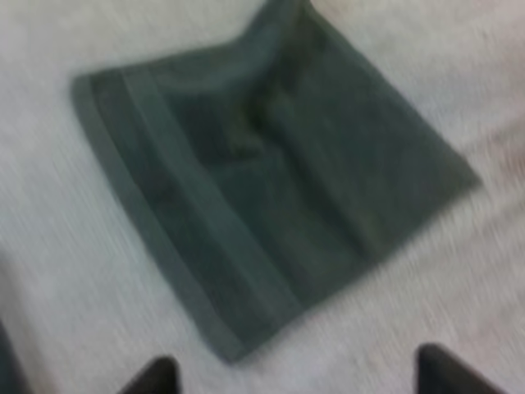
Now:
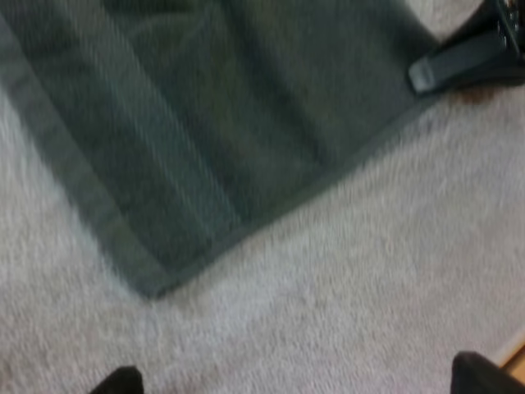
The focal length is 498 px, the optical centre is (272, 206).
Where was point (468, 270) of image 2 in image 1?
[506, 331]
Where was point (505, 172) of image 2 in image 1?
out of view
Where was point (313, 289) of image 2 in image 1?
[364, 352]
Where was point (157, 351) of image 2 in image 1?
out of view
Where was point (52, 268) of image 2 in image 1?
[165, 341]
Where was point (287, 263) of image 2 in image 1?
[340, 331]
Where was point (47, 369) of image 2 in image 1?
out of view
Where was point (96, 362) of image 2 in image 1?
out of view
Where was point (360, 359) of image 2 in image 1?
out of view
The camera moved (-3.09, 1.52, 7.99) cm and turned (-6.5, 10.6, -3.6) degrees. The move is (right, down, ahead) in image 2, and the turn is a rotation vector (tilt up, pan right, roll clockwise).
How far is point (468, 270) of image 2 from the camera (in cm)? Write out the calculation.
Same point in image 1: (506, 331)
Lens distortion: small
With the camera's turn undone = (506, 331) rotated by (6.5, -10.6, 3.6) degrees = (392, 277)
Disparity in x = 392 - 468 = -76 px
Pixels from centre = 392 - 272 = 120 px
Depth = (focal length * move right - pixels from centre * move ahead) / disparity = (498 * (-3.09) - 120 * 7.99) / (-76) = (-1538.82 - 958.8) / (-76) = -2497.62 / (-76) = 32.9 cm
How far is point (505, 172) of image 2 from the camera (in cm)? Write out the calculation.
Same point in image 1: out of view, so can't triangulate
Depth: about 35.4 cm
